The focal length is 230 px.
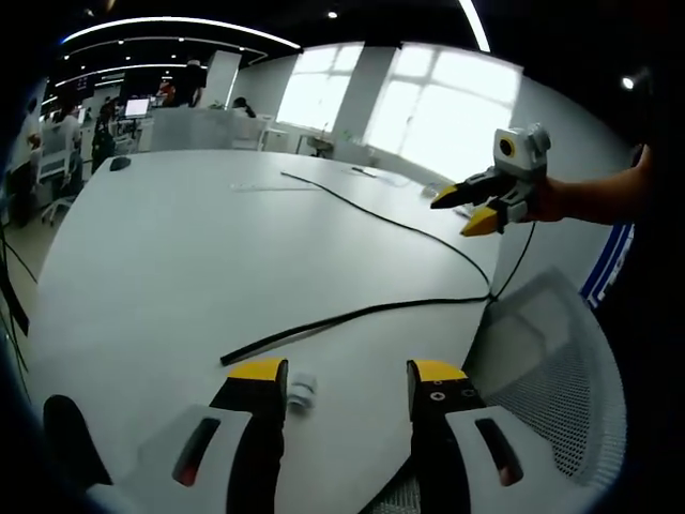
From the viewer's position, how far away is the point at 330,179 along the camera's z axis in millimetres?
897

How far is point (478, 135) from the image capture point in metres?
1.971

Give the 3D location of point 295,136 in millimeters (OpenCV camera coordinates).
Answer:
(-842, -2043, 3327)

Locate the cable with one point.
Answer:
(364, 311)

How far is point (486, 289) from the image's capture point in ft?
1.565

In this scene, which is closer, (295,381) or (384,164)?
(295,381)

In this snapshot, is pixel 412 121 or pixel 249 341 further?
pixel 412 121

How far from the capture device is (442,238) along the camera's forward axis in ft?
2.291

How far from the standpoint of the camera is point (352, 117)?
3.008m

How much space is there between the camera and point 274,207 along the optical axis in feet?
1.569

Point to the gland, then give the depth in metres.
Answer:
(301,391), 0.160 metres

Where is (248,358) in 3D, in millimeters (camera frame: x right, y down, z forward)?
(-89, 91, 179)

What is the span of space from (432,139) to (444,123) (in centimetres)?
27.0

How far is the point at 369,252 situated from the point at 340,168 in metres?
0.937

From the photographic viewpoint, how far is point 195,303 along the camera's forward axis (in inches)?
7.96

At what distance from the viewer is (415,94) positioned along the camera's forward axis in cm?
233.6

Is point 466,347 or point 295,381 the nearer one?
point 295,381

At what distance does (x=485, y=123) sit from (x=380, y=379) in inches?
110.62

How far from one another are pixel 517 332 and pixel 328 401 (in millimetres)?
317
